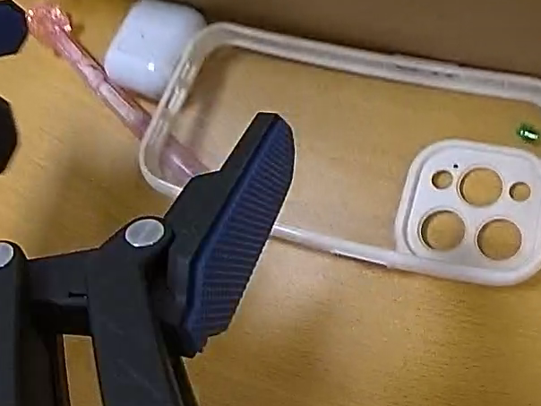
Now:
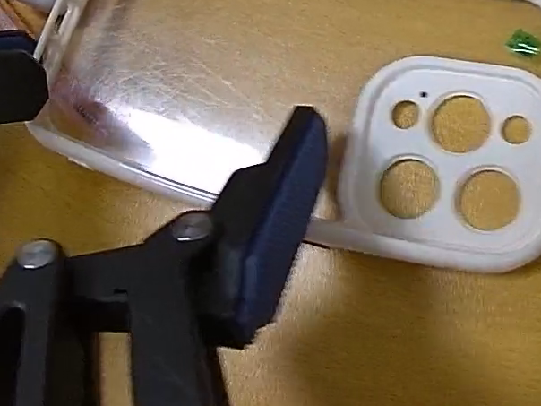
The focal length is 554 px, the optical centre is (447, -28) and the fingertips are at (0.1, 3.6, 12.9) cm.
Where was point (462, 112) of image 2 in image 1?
[482, 179]
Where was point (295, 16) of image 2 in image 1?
[357, 107]
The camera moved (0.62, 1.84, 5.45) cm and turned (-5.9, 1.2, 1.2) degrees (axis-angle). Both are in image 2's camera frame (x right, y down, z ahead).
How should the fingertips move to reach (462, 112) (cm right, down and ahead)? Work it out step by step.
In image 1: (482, 179)
Lens distortion: too large to triangulate
Depth ≈ 13.1 cm
Right of the camera = (x - centre x) · depth / focal length = (462 - 447) · 13.1 / 554 = 0.4 cm
Down from the camera = (y - centre y) · depth / focal length = (112 - (-28)) · 13.1 / 554 = 3.3 cm
From the fingertips = (right, down, depth) - fingertips = (0.4, 3.3, 13.1) - (0.1, 3.6, 12.9) = (0.3, -0.3, 0.2) cm
Between the fingers? yes
